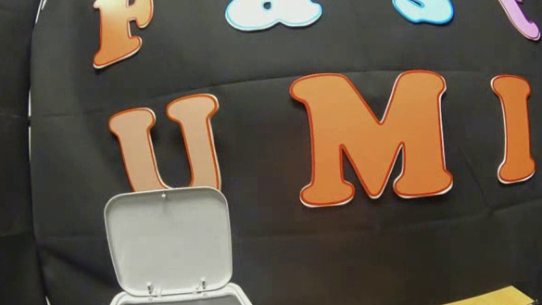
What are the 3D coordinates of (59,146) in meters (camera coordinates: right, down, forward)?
(-0.641, -0.035, 0.743)

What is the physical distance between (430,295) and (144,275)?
2.474ft

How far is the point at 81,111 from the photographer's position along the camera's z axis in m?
0.774

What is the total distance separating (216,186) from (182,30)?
1.632 feet

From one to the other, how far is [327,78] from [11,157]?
94.0 cm

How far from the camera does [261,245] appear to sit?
71.2 centimetres

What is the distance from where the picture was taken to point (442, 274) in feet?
2.129

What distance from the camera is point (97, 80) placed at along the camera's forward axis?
0.776 meters

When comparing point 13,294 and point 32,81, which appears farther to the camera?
point 32,81

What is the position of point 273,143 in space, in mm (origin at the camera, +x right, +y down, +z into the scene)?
(7, -24, 688)

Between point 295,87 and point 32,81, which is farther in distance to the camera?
point 32,81

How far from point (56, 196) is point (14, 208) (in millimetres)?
155

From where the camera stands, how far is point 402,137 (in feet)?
2.086

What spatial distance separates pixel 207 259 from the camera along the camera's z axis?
48.5cm

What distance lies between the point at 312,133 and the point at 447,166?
0.344 meters

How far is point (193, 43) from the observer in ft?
2.393

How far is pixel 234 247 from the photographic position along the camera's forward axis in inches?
28.43

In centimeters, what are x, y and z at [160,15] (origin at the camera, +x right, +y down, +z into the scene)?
(-29.9, -46.9, 74.7)

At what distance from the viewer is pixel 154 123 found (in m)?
0.739

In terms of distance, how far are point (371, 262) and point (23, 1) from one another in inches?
59.94
